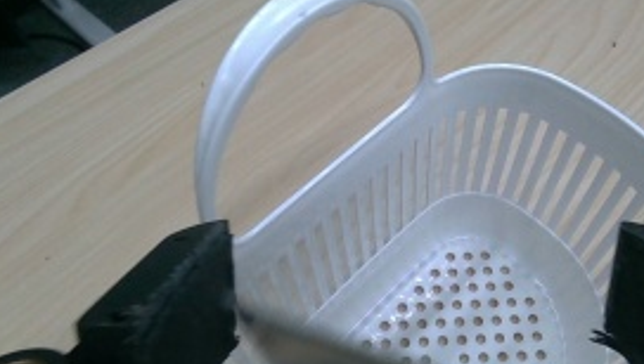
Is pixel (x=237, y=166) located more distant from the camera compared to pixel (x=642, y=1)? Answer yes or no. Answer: no
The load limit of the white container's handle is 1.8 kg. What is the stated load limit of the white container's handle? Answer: The stated load limit of the handle is 1.8 kg.
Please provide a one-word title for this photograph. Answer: Basketry
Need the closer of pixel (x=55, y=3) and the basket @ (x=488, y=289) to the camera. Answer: the basket @ (x=488, y=289)
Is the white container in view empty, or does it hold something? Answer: The visible part of the white container is empty.
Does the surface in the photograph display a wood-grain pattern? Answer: Yes, it does.
